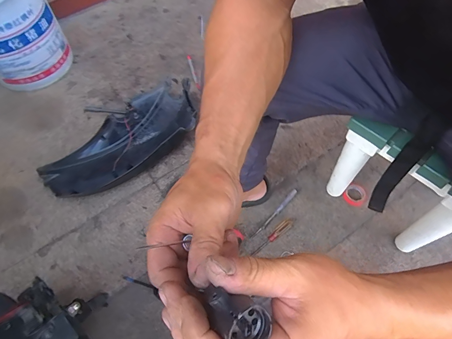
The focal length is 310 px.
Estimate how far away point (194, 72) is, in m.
1.020
